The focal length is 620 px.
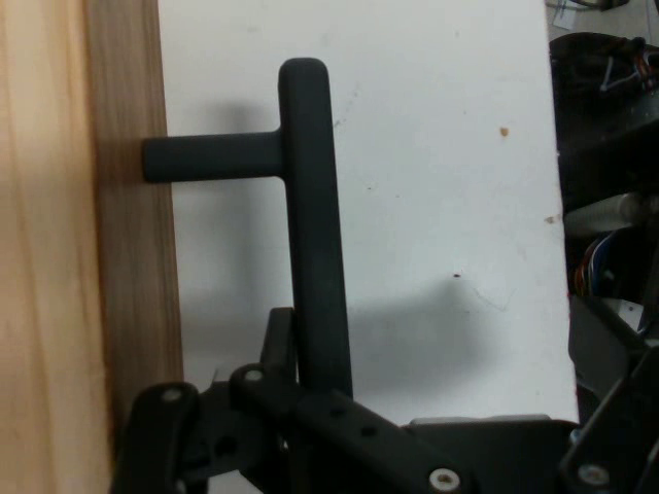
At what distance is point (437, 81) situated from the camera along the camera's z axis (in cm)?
24.9

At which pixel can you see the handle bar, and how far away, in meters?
(314, 236), 0.165 meters

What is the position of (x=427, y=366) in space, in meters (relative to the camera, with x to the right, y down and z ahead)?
(0.038, 0.047, 0.244)

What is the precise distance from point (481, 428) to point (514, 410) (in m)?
0.141

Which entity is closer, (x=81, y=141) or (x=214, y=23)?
(x=81, y=141)

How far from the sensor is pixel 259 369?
0.449ft

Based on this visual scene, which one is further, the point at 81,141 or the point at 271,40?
the point at 271,40

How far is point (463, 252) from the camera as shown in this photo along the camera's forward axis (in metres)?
0.247

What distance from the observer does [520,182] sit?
250 millimetres

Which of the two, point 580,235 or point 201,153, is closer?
point 201,153

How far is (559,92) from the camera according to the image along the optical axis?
0.673 metres

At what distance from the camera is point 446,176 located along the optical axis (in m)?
0.247

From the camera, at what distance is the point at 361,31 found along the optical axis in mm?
247

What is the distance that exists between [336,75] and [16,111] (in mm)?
154

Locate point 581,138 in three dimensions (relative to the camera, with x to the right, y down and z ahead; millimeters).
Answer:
(262, -113, 657)

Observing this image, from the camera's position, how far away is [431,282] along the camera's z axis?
0.245 metres

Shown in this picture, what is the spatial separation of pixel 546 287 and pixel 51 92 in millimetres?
197

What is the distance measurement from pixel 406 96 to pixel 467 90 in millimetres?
25
